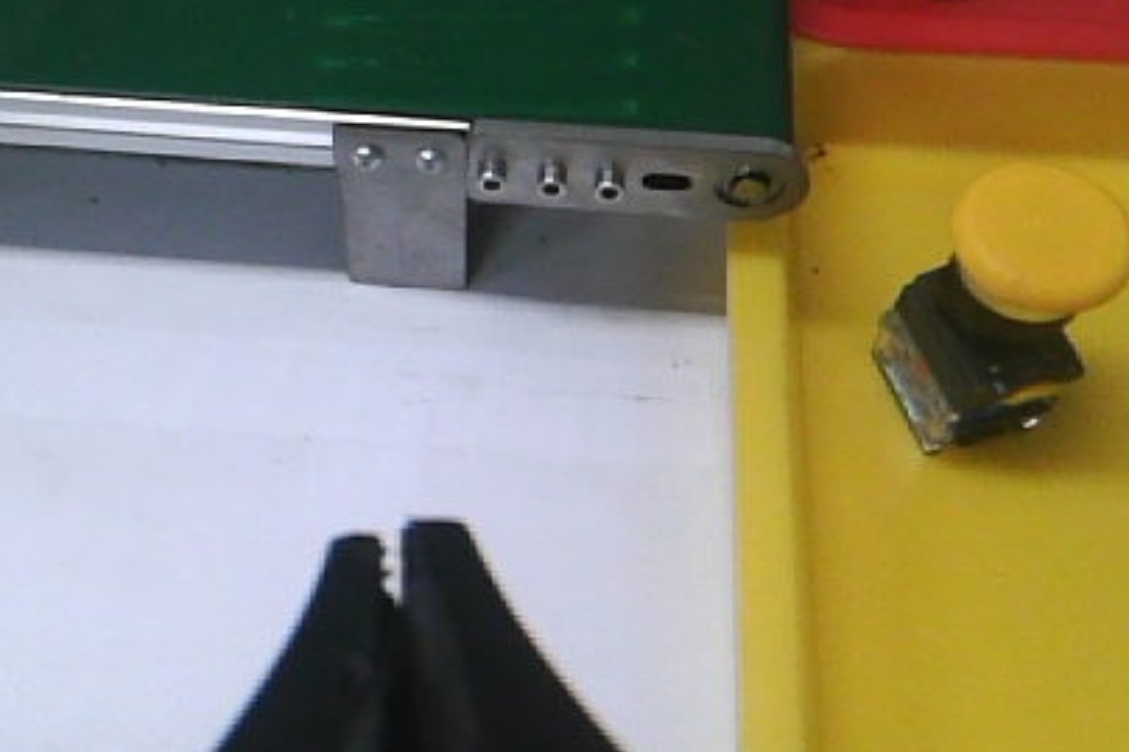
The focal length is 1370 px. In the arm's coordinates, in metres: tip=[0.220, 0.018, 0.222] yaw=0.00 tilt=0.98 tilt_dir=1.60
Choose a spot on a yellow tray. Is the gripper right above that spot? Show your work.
Yellow tray: at (1018, 641)
Going straight down, the gripper lands: below the image
Gap right in the image ≈ 0.129 m
Gap up in the image ≈ 0.073 m
Image right, in the arm's axes = (cos(yaw), sin(yaw)) = (cos(0.00), sin(0.00)) = (1.000, 0.000)
Image up, in the arm's axes = (-sin(yaw), cos(yaw)) = (0.000, 1.000)
Move = gap right · image right + gap up · image up = 0.129 · (1.000, 0.000) + 0.073 · (0.000, 1.000) = (0.129, 0.073) m
Target = tip + move = (0.220, 0.018) + (0.129, 0.073) = (0.349, 0.091) m
Distance to move = √(0.129² + 0.073²) = 0.148 m
Lined up (within 0.02 m)? 0.148 ≥ 0.02, so no
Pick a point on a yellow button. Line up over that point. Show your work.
Yellow button: at (1043, 239)
Going straight down, the gripper lands: below the image
Gap right in the image ≈ 0.129 m
Gap up in the image ≈ 0.132 m
Image right, in the arm's axes = (cos(yaw), sin(yaw)) = (cos(0.00), sin(0.00)) = (1.000, 0.000)
Image up, in the arm's axes = (-sin(yaw), cos(yaw)) = (0.000, 1.000)
Move = gap right · image right + gap up · image up = 0.129 · (1.000, 0.000) + 0.132 · (0.000, 1.000) = (0.129, 0.132) m
Target = tip + move = (0.220, 0.018) + (0.129, 0.132) = (0.349, 0.150) m
Distance to move = √(0.129² + 0.132²) = 0.185 m
Lined up already (within 0.02 m)? 0.185 ≥ 0.02, so no
